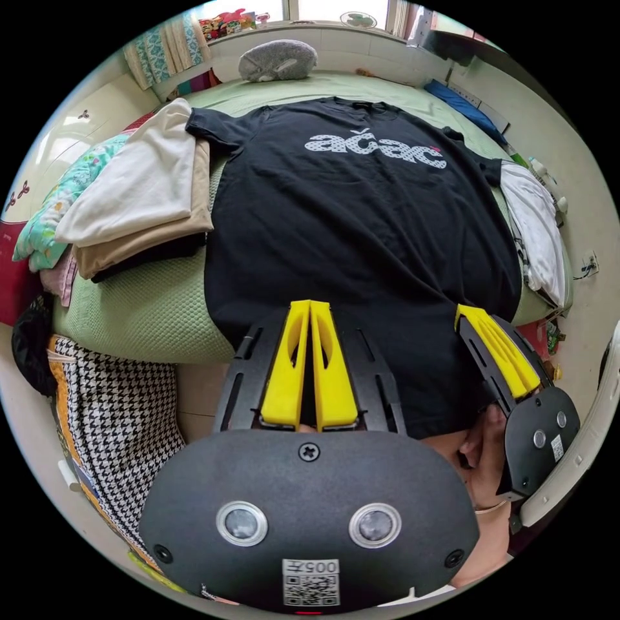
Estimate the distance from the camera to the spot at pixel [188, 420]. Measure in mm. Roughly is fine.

About 600mm.

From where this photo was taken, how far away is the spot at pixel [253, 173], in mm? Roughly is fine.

About 248mm.

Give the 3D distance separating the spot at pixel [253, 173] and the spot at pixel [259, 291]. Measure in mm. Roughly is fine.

About 220mm.

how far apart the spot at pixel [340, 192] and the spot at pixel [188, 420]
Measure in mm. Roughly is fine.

About 946mm.

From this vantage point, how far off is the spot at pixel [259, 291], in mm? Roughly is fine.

About 223mm.

